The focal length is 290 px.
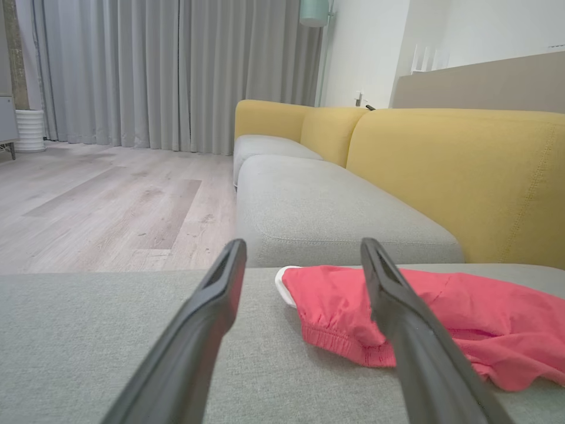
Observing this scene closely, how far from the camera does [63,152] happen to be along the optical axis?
2733mm

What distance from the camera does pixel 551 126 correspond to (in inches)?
23.66

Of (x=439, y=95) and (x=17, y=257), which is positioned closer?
(x=17, y=257)

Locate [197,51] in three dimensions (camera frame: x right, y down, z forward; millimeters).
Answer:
(-907, -1724, 3194)

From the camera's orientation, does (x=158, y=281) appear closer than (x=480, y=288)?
No

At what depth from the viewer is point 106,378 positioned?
21.7 centimetres

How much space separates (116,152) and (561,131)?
332.9cm

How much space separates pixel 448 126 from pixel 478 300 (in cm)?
77.0

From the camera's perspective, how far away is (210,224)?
148.7 centimetres

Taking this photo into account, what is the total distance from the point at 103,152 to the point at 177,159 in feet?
2.26

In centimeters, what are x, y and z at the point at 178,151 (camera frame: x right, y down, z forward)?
(-118.9, -68.9, 340.3)

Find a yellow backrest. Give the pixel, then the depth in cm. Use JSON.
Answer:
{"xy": [484, 177], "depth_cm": 71.8}

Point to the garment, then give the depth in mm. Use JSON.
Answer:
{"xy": [333, 305], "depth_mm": 252}

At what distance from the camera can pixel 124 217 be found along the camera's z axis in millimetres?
1464

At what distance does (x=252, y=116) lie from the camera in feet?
9.33

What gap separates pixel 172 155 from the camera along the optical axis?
10.323 feet

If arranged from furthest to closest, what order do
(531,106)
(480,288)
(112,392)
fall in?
(531,106)
(480,288)
(112,392)

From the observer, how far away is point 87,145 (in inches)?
126.74

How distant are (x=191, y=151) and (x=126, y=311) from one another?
3.42 meters
